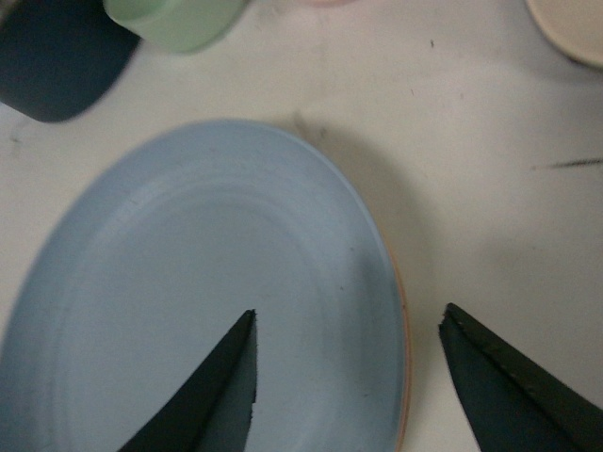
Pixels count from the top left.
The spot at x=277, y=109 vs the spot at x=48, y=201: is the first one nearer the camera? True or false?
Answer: true
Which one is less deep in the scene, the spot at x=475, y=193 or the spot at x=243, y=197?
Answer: the spot at x=475, y=193
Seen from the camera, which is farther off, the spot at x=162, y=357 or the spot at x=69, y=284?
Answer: the spot at x=69, y=284
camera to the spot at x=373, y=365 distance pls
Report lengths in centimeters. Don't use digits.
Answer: fourteen centimetres
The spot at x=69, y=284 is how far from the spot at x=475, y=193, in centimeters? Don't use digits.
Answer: twenty-four centimetres
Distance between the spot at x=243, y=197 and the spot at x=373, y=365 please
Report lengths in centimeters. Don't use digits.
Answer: twelve centimetres
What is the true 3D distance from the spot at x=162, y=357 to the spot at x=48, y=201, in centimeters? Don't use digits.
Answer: twenty-one centimetres
